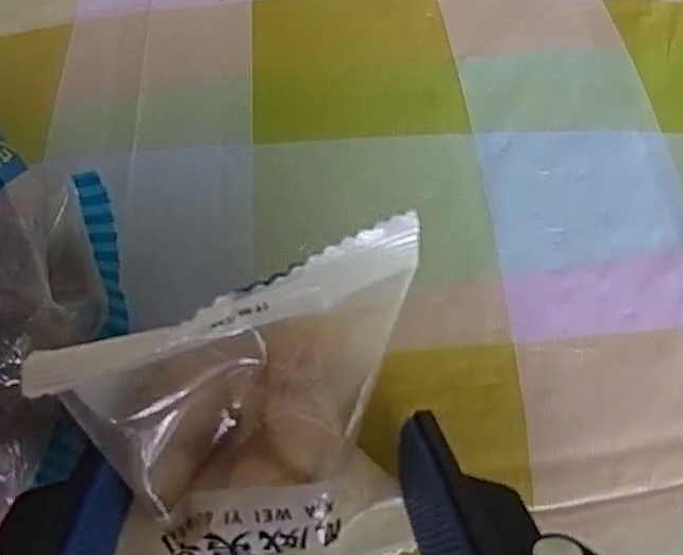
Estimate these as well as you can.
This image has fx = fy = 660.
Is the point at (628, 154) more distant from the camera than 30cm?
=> no
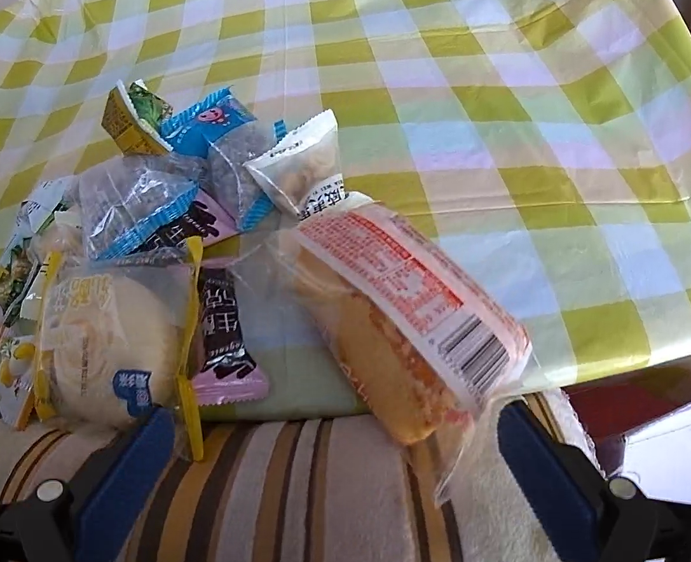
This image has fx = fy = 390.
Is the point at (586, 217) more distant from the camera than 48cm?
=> no
